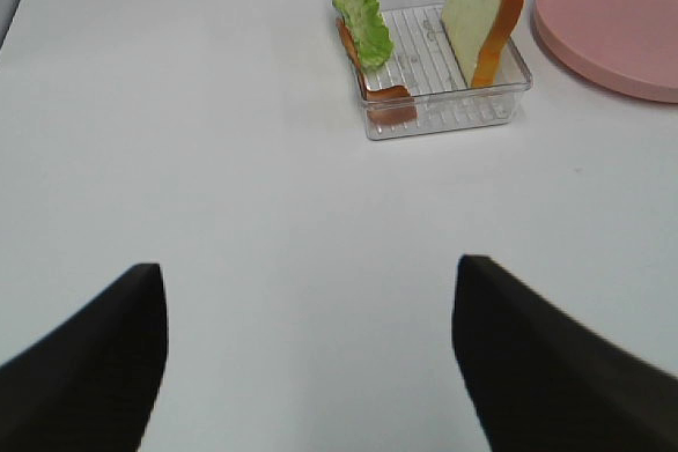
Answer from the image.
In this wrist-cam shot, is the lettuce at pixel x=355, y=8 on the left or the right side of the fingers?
right

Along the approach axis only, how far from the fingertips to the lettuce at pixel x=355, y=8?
42.0 centimeters

